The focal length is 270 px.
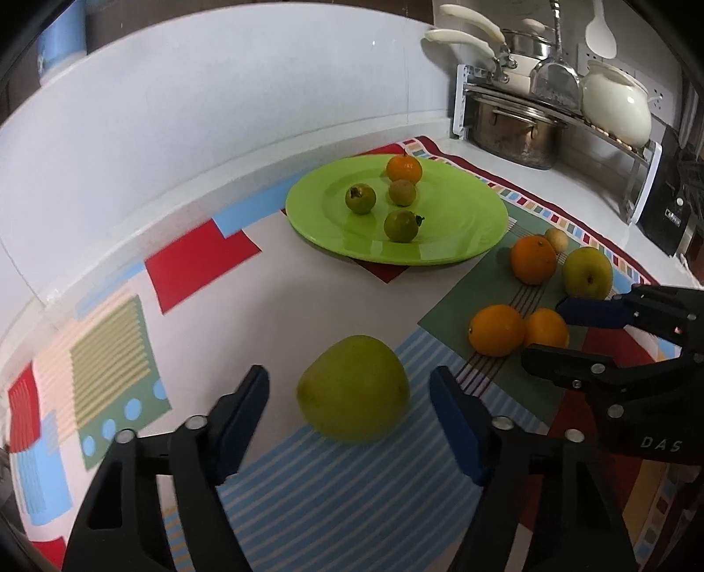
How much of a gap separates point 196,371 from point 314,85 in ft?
1.084

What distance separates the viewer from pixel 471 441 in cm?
6.7

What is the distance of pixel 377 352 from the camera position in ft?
0.359

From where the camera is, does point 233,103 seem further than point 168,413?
Yes

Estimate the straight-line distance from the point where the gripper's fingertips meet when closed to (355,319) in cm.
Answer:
5.0

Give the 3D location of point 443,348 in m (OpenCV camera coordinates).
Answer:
(0.058, 0.030, 0.157)

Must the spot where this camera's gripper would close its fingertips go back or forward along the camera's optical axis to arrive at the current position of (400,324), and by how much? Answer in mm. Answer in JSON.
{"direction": "forward", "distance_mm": 40}

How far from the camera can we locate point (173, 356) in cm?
16.1

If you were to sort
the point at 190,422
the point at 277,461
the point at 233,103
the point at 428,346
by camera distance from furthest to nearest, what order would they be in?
the point at 233,103, the point at 428,346, the point at 277,461, the point at 190,422

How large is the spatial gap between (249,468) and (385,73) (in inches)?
18.81

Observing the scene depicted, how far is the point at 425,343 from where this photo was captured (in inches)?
6.30

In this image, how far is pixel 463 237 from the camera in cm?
20.9

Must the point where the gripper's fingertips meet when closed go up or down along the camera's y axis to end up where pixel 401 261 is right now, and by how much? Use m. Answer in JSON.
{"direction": "up", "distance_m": 0.060}

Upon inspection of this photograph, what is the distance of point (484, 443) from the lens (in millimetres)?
63

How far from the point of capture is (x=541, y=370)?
11.4 cm

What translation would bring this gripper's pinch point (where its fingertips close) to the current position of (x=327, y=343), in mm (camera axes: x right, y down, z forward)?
(-13, -7, 34)

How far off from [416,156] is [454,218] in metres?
0.182

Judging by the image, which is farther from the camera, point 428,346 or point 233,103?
point 233,103

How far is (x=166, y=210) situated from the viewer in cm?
22.3

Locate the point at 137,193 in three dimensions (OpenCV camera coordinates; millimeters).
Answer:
(-214, -106, 196)

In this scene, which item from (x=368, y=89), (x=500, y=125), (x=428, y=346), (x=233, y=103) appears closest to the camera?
(x=428, y=346)

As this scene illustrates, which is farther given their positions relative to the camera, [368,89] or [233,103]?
[368,89]

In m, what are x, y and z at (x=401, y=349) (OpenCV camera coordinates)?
(0.032, 0.031, 0.159)

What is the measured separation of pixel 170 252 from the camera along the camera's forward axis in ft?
0.749

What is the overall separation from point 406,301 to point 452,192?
0.167 metres

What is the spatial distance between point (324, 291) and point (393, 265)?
0.057 metres

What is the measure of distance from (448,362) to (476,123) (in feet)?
1.621
